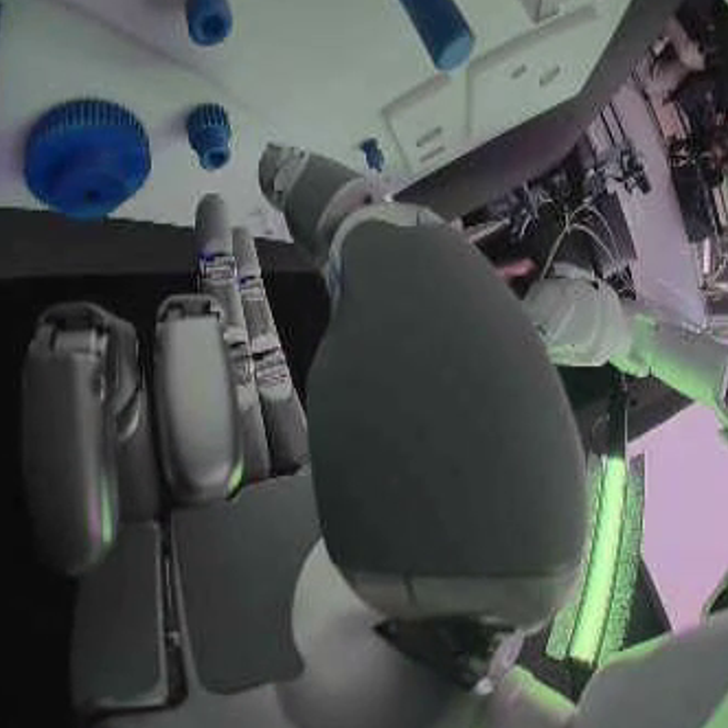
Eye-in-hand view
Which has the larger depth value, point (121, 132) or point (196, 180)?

point (196, 180)

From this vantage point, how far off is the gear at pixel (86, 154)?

73 millimetres

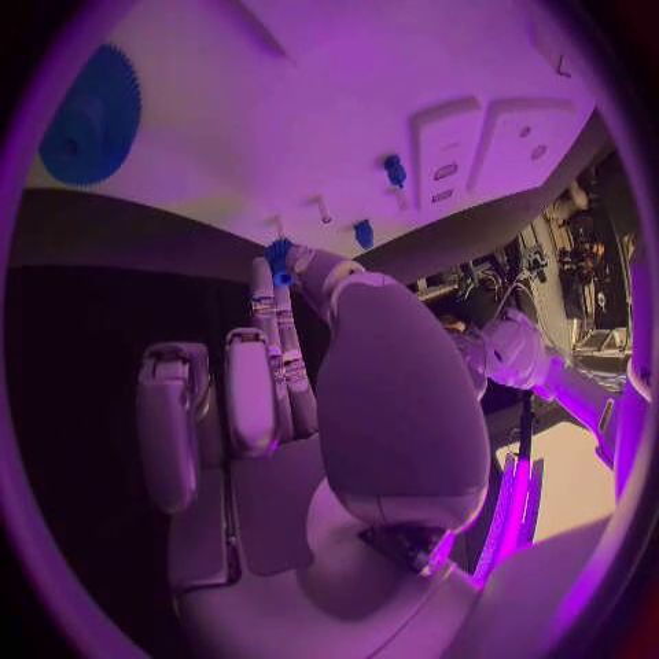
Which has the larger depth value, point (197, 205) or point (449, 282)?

point (449, 282)

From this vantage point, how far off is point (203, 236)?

149 millimetres

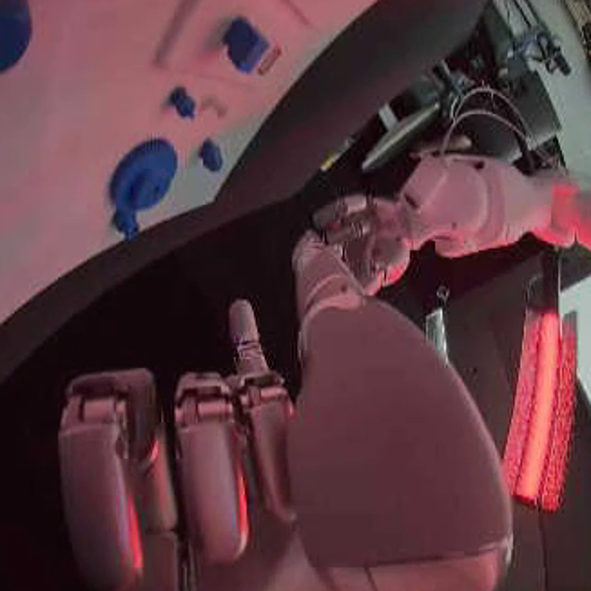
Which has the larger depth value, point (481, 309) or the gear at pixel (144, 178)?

point (481, 309)

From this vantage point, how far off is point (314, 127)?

411 millimetres

